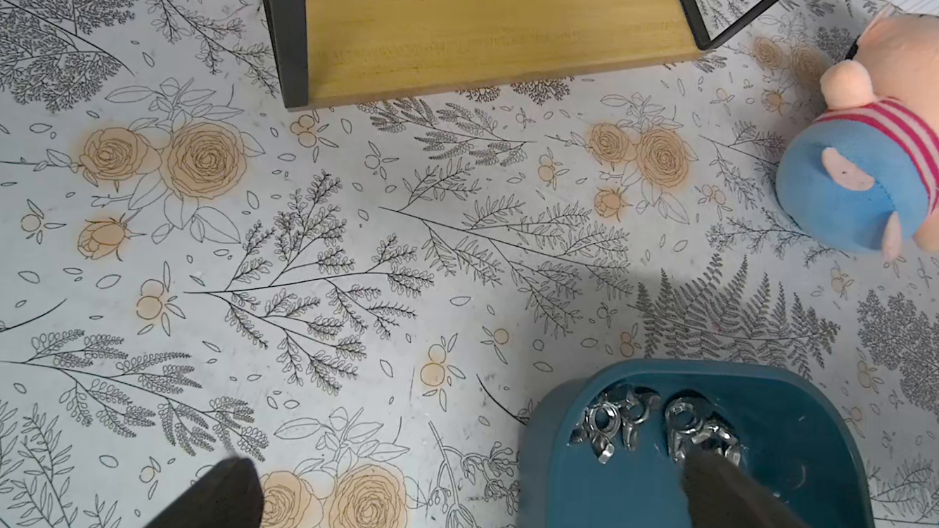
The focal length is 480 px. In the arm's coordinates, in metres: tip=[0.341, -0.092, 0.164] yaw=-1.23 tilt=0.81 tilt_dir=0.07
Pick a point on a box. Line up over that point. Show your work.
Box: pixel (603, 513)
Where the gripper would land: (376, 407)
Gap right in the picture: about 0.118 m
Gap up in the picture: about -0.050 m
Picture right, in the arm's axes = (cos(yaw), sin(yaw)) = (cos(-1.23), sin(-1.23)) = (0.334, -0.942)
Picture up, in the arm's axes = (-sin(yaw), cos(yaw)) = (0.942, 0.334)
Move = gap right * picture right + gap up * picture up = 0.118 * (0.334, -0.942) + (-0.050) * (0.942, 0.334) = (-0.008, -0.128) m
Target = tip + move = (0.341, -0.092) + (-0.008, -0.128) = (0.333, -0.220) m
Length of the move = sqrt((-0.008)^2 + (-0.128)^2) = 0.128 m
Lined up to begin with (within 0.02 m)? 0.128 >= 0.02, so no
